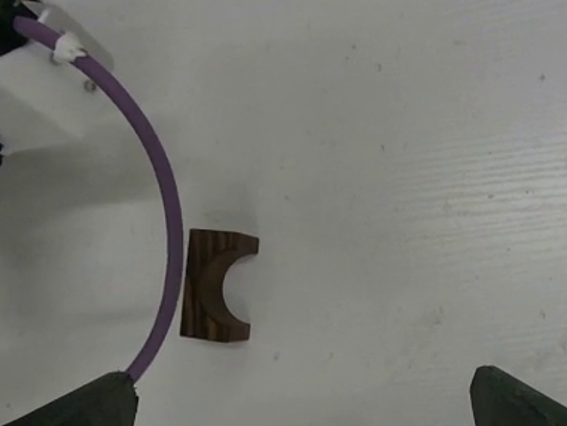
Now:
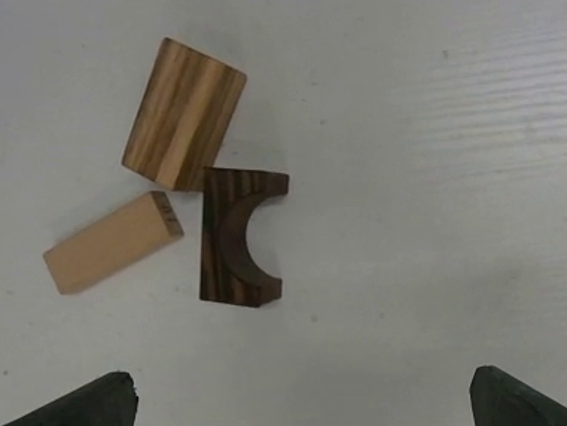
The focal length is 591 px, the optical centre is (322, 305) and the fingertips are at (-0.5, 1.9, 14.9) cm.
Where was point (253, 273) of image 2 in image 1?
[226, 317]
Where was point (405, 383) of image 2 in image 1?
[351, 414]
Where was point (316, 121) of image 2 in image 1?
[282, 197]
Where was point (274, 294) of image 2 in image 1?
[243, 335]
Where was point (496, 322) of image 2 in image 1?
[425, 360]
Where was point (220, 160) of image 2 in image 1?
[203, 224]
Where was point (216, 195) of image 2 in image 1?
[198, 250]
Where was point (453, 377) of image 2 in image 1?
[391, 411]
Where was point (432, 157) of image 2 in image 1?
[373, 225]
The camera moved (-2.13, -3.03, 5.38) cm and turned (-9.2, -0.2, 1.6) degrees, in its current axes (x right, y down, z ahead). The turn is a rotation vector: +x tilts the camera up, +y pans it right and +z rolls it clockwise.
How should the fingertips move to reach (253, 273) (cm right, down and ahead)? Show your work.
Match in image 1: (226, 317)
Lens distortion: small
With the camera's turn undone = (226, 317) rotated by (9.2, 0.2, -1.6) degrees = (226, 224)
Parallax in y = 224 - 273 = -49 px
Pixels from centre = 224 - 305 = -81 px
Depth = (focal length × move down - pixels from centre × move ahead) / parallax = (591 × (-3.03) - (-81) × 5.38) / (-49) = (-1790.73 - (-435.78)) / (-49) = -1354.95 / (-49) = 27.7 cm
Right of the camera = (x - centre x) × depth / focal length = (253 - 322) × 27.7 / 591 = -3.2 cm
Down from the camera = (y - centre y) × depth / focal length = (273 - 305) × 27.7 / 591 = -1.5 cm
Offset = (right, down, depth) - fingertips = (-3.2, -1.5, 27.7) - (-0.5, 1.9, 14.9) = (-2.7, -3.4, 12.8) cm
Between the fingers? no
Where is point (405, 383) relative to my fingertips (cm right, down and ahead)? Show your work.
Match in image 1: (351, 414)
Lens distortion: small
With the camera's turn undone = (351, 414) rotated by (9.2, 0.2, -1.6) degrees = (354, 317)
Parallax in y = 317 - 383 = -66 px
Pixels from centre = 317 - 305 = 12 px
Depth = (focal length × move down - pixels from centre × move ahead) / parallax = (591 × (-3.03) - 12 × 5.38) / (-66) = (-1790.73 - 64.56) / (-66) = -1855.29 / (-66) = 28.1 cm
Right of the camera = (x - centre x) × depth / focal length = (405 - 322) × 28.1 / 591 = 3.9 cm
Down from the camera = (y - centre y) × depth / focal length = (383 - 305) × 28.1 / 591 = 3.7 cm
Offset = (right, down, depth) - fingertips = (3.9, 3.7, 28.1) - (-0.5, 1.9, 14.9) = (4.4, 1.8, 13.2) cm
Between the fingers? no
